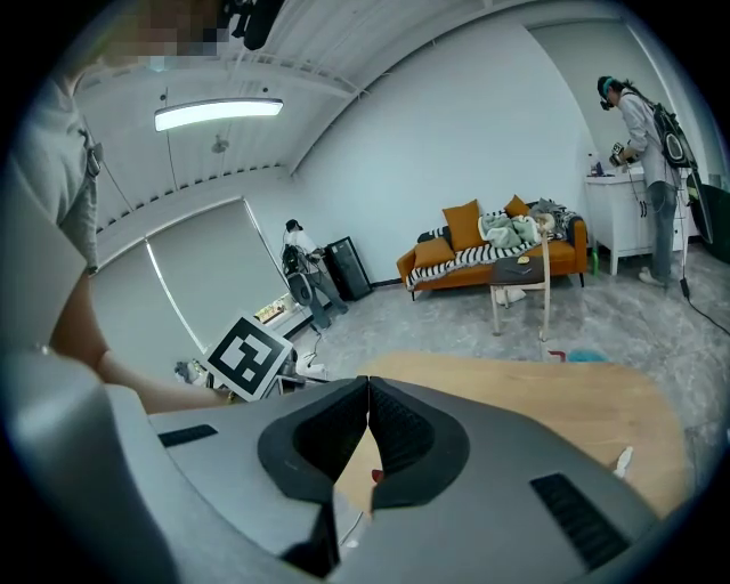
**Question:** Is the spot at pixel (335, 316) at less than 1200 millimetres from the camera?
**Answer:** no

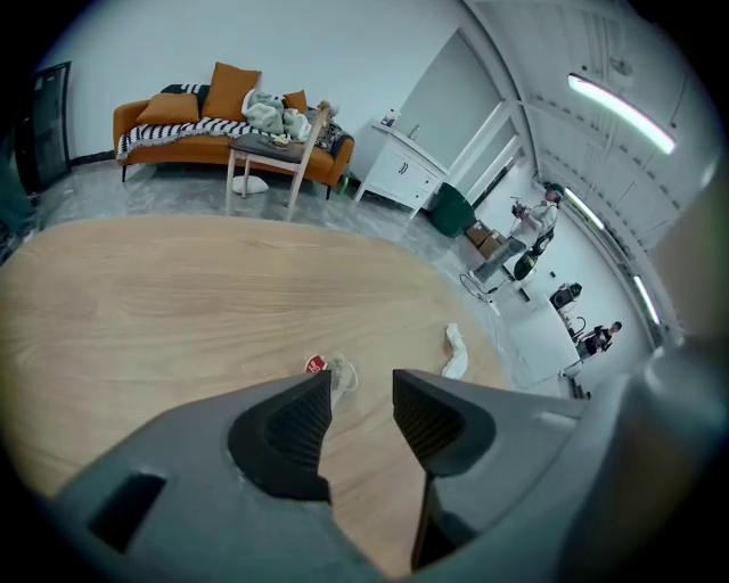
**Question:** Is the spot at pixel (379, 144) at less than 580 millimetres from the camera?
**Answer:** no

